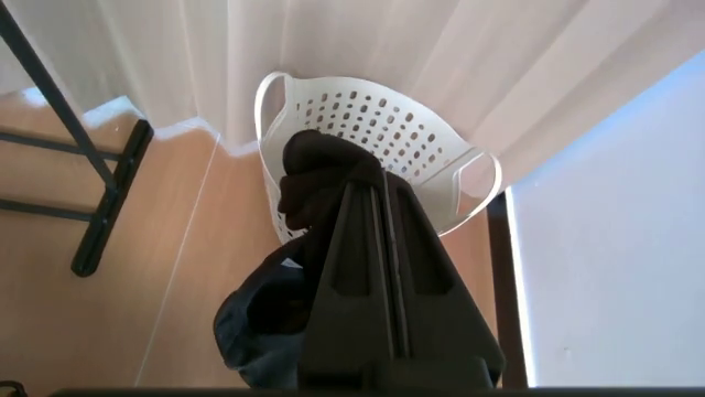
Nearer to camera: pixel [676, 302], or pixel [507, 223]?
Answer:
Pixel [676, 302]
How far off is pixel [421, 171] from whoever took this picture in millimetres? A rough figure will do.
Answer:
About 876 mm
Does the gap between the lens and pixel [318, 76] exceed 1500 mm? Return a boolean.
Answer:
False
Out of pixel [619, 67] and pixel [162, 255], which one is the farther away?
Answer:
Pixel [162, 255]
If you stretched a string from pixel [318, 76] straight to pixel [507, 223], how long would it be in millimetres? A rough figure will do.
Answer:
About 660 mm
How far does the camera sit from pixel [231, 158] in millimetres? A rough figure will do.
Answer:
About 985 mm
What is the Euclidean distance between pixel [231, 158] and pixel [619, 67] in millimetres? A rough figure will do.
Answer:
About 894 mm
